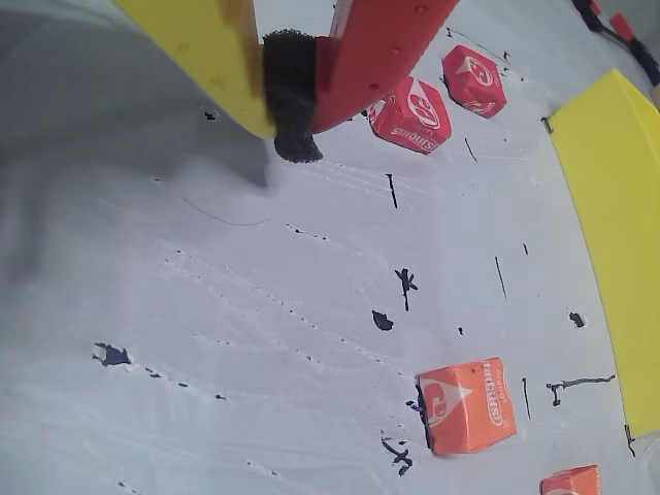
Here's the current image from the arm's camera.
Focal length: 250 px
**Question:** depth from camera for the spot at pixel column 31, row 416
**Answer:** approximately 14.5 cm

